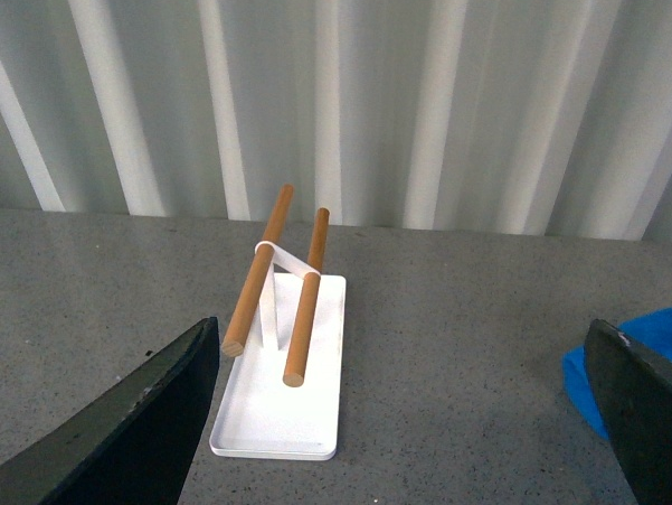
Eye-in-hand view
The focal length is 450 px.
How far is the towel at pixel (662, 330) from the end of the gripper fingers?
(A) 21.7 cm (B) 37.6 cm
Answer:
B
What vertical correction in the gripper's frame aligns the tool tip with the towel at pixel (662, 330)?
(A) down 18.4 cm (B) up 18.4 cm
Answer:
A
